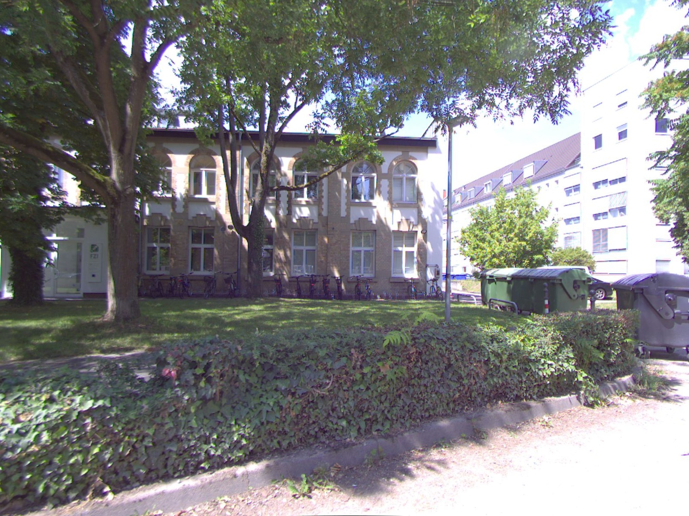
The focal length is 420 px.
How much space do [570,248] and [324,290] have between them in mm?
30413

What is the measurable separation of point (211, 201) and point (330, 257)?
6356 mm

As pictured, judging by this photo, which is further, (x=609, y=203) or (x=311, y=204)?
(x=609, y=203)

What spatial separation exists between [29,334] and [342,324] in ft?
17.4

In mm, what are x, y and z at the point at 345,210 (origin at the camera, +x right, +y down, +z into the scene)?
(46, -2255, 21117)

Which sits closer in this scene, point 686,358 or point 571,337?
point 571,337

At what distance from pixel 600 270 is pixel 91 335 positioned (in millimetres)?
45399

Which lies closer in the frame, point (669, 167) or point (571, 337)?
point (571, 337)

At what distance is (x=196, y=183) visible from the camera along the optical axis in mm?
25207

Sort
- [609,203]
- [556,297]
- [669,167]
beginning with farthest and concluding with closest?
1. [609,203]
2. [669,167]
3. [556,297]

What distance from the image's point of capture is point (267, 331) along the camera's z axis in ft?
25.4

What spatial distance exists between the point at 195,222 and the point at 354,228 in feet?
25.5

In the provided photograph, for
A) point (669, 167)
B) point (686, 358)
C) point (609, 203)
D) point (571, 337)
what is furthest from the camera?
point (609, 203)

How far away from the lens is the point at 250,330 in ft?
25.5

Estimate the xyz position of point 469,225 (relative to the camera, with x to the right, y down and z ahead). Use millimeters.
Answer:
(11393, -2806, 38609)

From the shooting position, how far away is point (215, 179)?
20770 millimetres

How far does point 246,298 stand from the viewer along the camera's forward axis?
46.4ft

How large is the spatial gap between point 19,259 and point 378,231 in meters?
14.2

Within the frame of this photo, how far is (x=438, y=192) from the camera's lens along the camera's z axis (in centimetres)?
2133

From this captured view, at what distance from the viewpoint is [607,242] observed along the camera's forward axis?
4060cm

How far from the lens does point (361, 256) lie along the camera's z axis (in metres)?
21.8

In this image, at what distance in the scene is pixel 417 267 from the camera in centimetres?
2130

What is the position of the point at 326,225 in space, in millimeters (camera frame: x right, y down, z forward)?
(-893, -1567, 20952)
